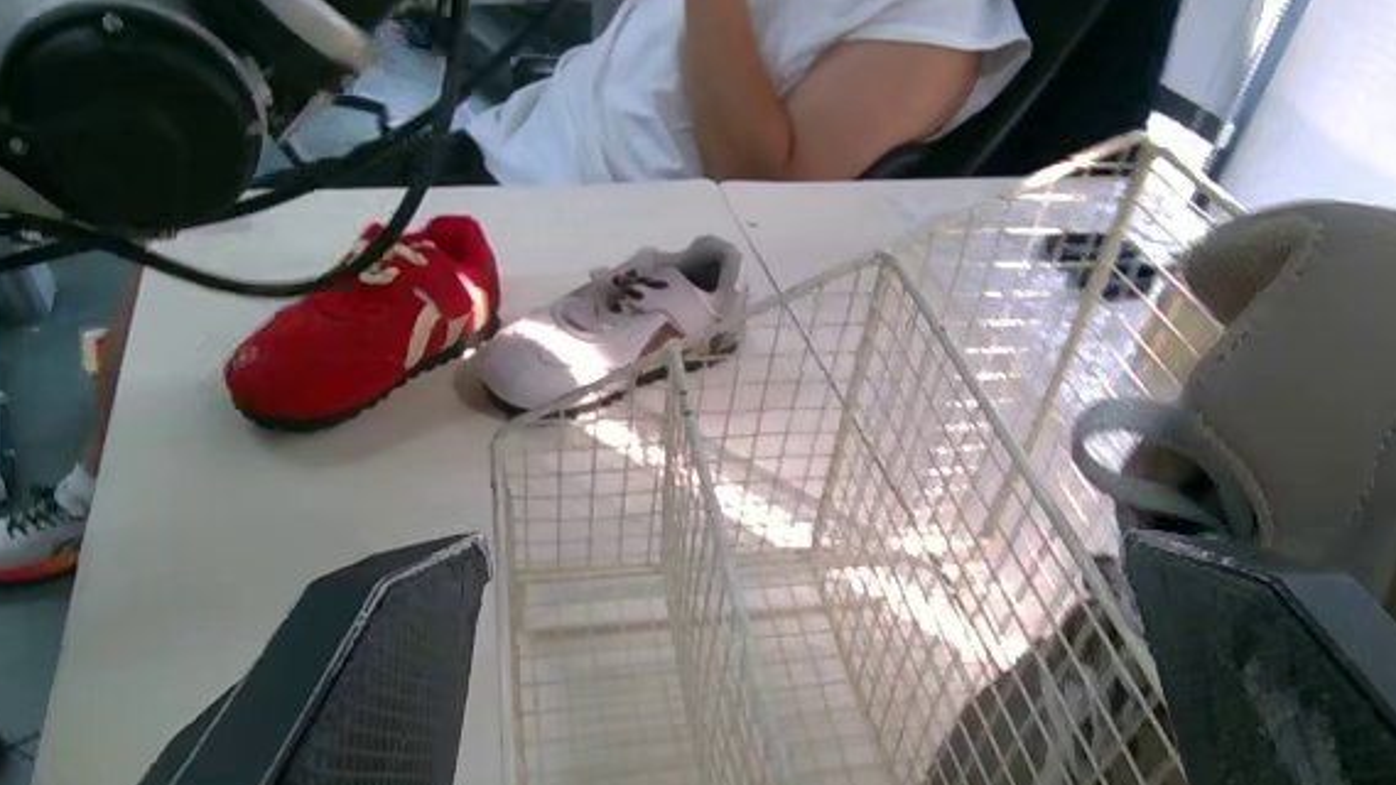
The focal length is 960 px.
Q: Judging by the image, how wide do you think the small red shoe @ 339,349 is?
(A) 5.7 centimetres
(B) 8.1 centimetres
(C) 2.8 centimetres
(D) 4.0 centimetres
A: (A)
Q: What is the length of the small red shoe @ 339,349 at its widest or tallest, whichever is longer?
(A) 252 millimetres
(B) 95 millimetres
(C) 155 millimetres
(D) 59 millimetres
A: (C)
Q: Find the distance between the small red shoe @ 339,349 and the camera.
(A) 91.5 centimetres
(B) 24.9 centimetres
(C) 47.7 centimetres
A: (C)
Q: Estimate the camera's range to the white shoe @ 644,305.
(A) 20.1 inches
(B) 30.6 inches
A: (A)
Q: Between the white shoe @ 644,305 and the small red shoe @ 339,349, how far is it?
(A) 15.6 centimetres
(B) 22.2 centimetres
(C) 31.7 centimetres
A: (A)
